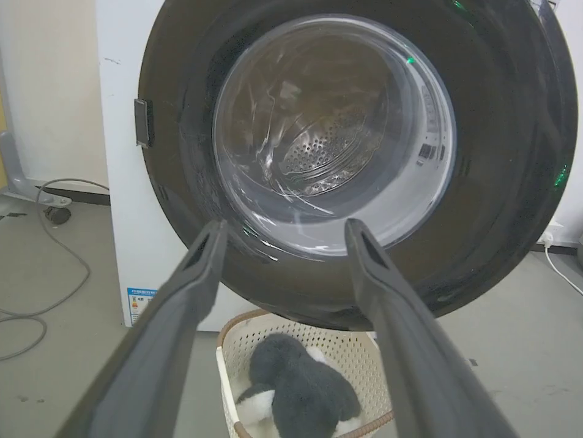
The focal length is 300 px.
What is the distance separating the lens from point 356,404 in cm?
50.7

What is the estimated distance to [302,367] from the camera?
20.87 inches

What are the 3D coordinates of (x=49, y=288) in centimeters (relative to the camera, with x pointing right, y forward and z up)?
(-59.1, 71.8, -17.1)

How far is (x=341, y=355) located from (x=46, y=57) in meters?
1.115

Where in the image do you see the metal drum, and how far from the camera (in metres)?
(325, 152), 0.526 metres

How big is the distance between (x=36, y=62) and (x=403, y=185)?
41.40 inches

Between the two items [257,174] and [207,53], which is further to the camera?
[257,174]

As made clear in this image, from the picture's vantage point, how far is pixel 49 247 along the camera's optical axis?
837mm

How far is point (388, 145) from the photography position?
507mm

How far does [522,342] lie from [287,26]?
1.008 meters

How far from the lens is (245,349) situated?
22.94 inches

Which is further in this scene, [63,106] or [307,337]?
[63,106]

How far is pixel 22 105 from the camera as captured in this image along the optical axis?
86.6cm

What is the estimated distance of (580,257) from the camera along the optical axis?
4.007 feet

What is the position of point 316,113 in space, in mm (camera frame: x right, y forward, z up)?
(40, 489, 173)

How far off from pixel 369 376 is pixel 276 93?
53.7 centimetres

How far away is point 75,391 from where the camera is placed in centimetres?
53.7

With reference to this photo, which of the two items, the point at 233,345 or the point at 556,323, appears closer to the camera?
the point at 233,345
